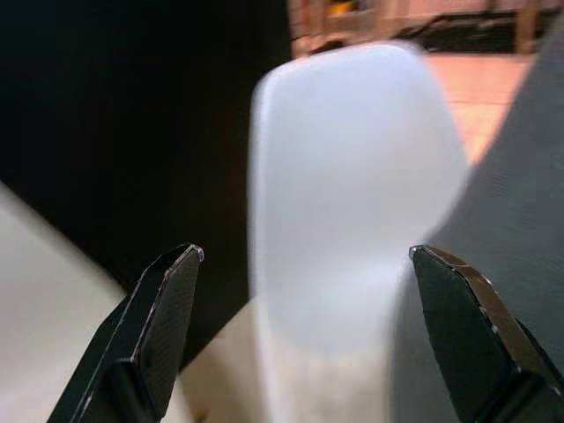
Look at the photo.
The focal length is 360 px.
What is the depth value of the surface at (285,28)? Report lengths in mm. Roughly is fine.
814

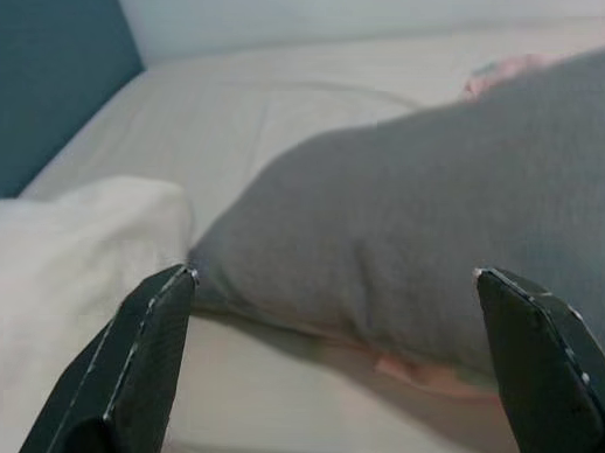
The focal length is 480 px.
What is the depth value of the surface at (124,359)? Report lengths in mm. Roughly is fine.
73

